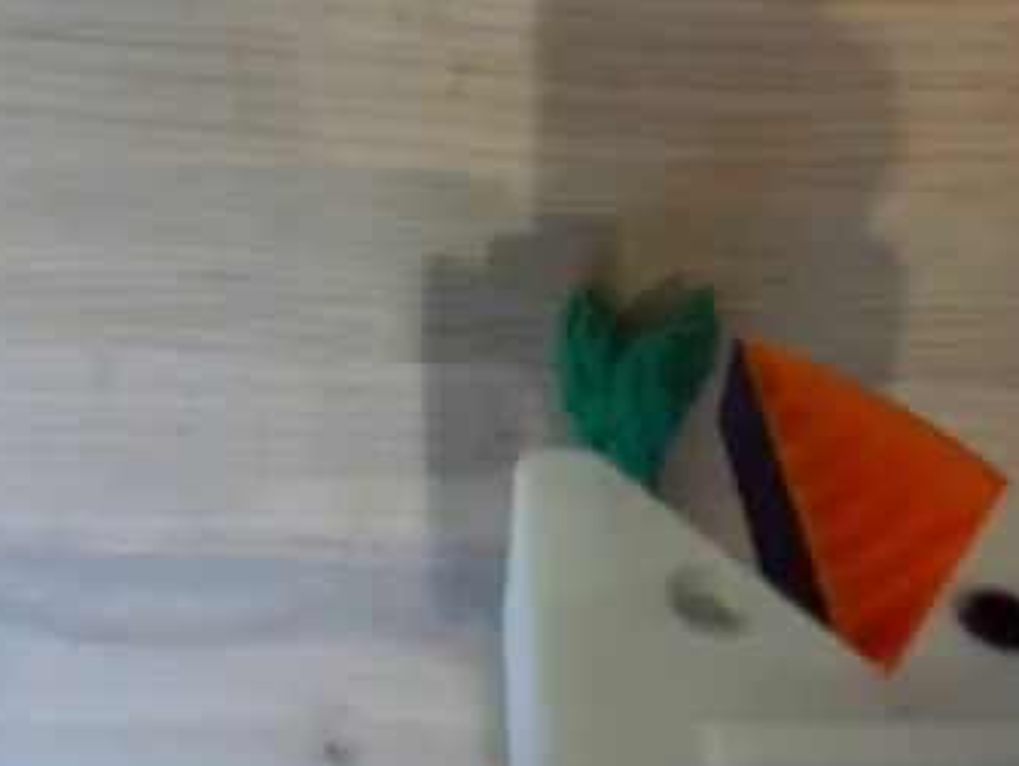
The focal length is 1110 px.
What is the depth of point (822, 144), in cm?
23.9
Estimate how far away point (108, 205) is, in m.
0.240
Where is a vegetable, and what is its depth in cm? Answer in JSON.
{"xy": [630, 376], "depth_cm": 23.1}
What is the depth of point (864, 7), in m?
0.230
